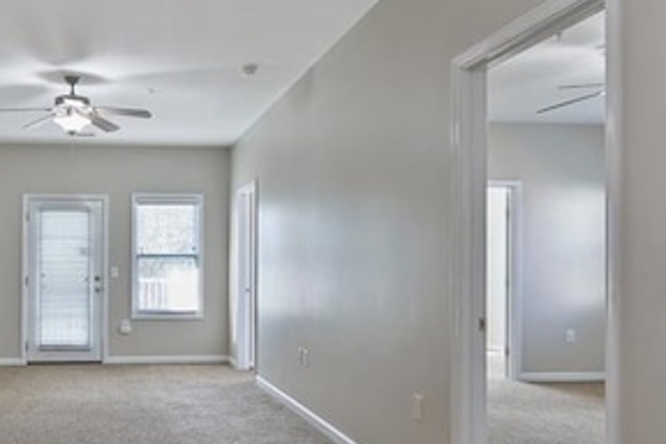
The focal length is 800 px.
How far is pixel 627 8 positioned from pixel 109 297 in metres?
7.38

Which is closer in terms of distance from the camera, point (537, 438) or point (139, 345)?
point (537, 438)

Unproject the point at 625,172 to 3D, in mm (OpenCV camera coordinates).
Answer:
(785, -126, 2419)

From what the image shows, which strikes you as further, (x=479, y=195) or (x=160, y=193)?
(x=160, y=193)

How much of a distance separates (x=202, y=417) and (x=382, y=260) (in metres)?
2.26

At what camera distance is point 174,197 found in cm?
917

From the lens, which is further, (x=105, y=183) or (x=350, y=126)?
(x=105, y=183)

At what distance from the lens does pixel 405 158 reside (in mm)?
4020

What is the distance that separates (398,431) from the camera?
4.00 metres

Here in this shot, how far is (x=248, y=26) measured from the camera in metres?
4.83

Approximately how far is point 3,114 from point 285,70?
9.54 ft

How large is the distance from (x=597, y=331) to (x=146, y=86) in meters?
5.09

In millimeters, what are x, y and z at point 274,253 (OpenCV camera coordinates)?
(-526, 275, 6959)

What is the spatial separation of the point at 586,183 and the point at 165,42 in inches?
201

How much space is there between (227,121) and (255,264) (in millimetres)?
1432

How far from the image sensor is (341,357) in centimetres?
497

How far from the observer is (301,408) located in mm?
5842

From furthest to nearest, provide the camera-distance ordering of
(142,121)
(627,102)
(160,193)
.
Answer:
(160,193) > (142,121) > (627,102)

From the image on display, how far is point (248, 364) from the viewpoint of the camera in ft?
28.1

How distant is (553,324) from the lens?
8369 millimetres

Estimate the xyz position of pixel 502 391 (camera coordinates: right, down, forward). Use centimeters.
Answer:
(147, 152, 735)

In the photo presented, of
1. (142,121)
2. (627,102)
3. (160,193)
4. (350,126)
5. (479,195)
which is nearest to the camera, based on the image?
(627,102)

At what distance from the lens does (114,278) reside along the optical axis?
8.93m
